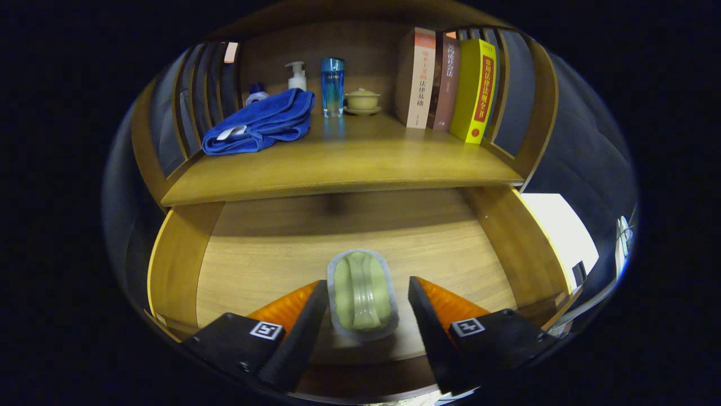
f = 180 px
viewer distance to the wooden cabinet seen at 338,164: 20.2 cm
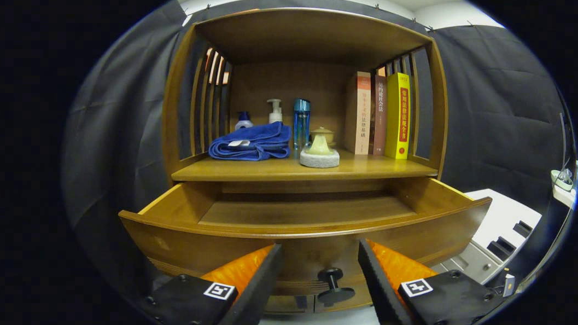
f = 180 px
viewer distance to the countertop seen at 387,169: 31.5 cm
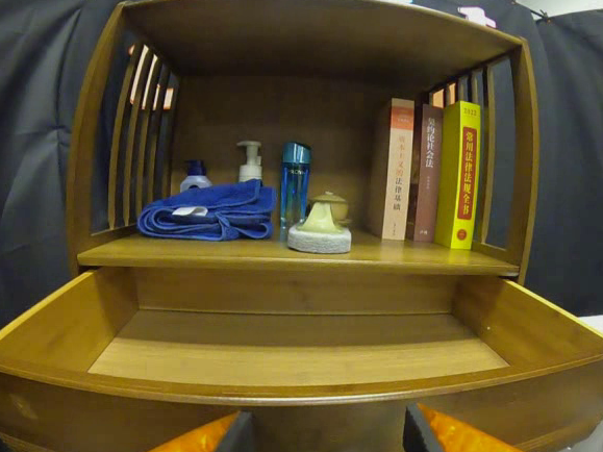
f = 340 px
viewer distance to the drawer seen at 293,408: 13.3 cm
